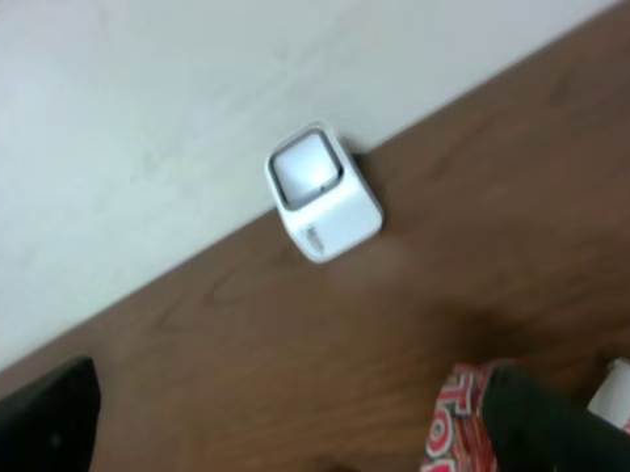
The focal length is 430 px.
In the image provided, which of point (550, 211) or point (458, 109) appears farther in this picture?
point (458, 109)

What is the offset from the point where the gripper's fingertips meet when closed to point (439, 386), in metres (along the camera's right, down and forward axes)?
(0.090, 0.070, 0.202)

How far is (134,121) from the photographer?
18.43 inches

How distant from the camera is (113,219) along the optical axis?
0.546 metres

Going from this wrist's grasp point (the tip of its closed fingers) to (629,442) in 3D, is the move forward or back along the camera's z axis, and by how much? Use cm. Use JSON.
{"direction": "back", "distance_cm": 3.0}

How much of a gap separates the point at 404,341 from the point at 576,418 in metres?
0.267

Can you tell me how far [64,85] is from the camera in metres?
0.436

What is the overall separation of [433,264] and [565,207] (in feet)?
0.352

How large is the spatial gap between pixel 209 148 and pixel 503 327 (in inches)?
14.34

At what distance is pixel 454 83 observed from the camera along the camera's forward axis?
481 millimetres

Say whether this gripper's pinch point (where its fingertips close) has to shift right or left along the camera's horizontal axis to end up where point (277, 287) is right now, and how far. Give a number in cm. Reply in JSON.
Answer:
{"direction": "left", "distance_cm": 3.6}

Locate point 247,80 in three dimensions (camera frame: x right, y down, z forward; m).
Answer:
(-0.073, -0.167, 0.454)

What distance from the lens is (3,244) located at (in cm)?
55.1

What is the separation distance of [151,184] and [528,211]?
413mm

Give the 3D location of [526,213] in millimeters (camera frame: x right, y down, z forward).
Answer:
(170, -18, 347)

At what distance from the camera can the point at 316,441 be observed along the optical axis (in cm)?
31.9

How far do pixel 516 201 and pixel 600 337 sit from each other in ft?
0.435

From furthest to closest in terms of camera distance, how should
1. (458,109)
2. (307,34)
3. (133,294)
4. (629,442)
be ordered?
(133,294) > (458,109) > (307,34) > (629,442)

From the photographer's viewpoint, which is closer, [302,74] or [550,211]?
[550,211]

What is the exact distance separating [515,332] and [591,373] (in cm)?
4.9

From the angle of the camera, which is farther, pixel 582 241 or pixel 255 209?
pixel 255 209

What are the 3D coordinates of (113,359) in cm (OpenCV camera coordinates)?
(-25.9, 15.9, 53.6)

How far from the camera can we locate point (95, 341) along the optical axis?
0.589 meters

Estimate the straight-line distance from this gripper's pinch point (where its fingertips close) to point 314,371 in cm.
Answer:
27.6

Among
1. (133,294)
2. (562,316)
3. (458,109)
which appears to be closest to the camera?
(562,316)

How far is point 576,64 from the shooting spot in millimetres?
419

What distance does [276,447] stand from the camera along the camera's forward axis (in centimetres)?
33.4
